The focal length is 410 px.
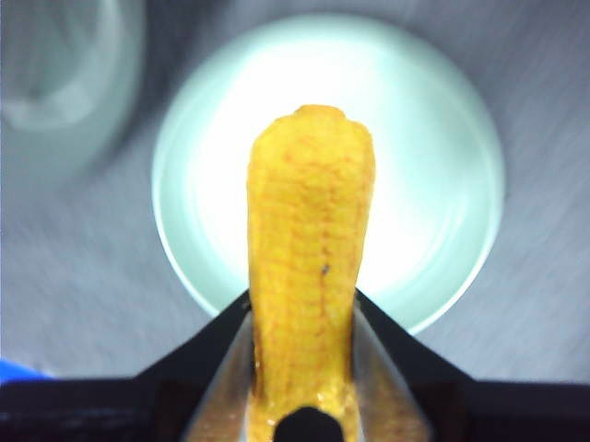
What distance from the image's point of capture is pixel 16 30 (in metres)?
0.252

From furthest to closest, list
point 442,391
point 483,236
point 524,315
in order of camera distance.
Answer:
point 524,315 > point 483,236 > point 442,391

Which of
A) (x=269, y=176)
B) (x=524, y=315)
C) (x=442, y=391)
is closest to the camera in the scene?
(x=442, y=391)

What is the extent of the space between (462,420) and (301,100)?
217mm

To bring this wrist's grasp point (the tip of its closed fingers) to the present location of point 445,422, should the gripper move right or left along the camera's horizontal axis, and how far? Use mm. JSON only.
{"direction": "right", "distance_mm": 23}

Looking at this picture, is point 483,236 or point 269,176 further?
point 483,236

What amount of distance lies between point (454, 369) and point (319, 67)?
0.194 m

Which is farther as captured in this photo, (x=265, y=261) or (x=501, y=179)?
(x=501, y=179)

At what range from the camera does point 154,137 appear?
10.61 inches

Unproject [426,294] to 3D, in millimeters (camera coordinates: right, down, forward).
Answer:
(81, 49, 272)

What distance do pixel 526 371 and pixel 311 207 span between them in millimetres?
276

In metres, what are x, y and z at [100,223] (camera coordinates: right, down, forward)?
(-0.139, 0.002, 0.288)

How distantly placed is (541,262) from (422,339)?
3.71 inches

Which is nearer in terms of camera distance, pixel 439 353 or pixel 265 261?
pixel 265 261

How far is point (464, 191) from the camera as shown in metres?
0.254

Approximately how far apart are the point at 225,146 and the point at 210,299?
0.100m

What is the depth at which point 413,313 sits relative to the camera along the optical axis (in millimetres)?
272

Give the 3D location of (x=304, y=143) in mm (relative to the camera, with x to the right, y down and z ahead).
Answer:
(1, -19, 101)

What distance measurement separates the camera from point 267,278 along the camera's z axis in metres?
0.107

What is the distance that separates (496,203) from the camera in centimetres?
24.0

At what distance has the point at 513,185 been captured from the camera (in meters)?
0.263

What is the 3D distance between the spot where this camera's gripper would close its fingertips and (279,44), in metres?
0.152

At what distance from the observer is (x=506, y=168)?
10.27 inches

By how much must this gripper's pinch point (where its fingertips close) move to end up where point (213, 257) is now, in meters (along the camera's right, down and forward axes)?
(-0.060, 0.000, 0.147)

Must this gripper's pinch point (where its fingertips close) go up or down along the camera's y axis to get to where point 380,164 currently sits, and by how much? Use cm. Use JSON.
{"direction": "up", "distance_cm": 6.1}

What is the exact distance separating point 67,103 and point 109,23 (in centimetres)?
5.7

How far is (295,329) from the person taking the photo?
0.347 ft
